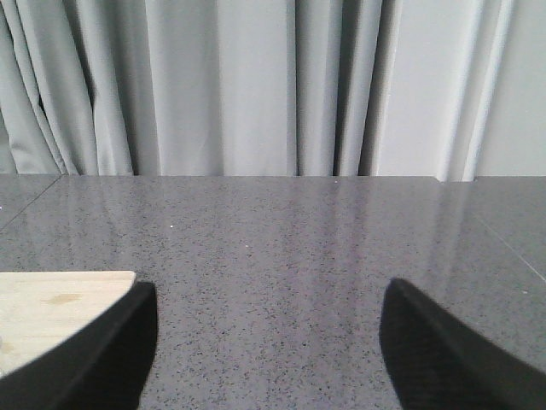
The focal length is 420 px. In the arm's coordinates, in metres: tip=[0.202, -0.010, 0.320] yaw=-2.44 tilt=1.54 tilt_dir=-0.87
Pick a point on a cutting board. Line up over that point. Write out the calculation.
Cutting board: at (50, 312)
Going straight down, the gripper lands: below the picture
Gap right in the picture ≈ -0.211 m
Gap up in the picture ≈ 0.229 m
Picture right, in the arm's axes = (cos(yaw), sin(yaw)) = (cos(-2.44), sin(-2.44)) = (-0.764, -0.645)
Picture up, in the arm's axes = (-sin(yaw), cos(yaw)) = (0.645, -0.764)
Move = gap right × picture right + gap up × picture up = -0.211 × (-0.764, -0.645) + 0.229 × (0.645, -0.764) = (0.309, -0.039) m
Target = tip + move = (0.202, -0.010) + (0.309, -0.039) = (0.511, -0.049) m
Distance to move = √(0.309² + (-0.039)²) = 0.311 m
Already lined up (within 0.02 m)? 0.311 ≥ 0.02, so no
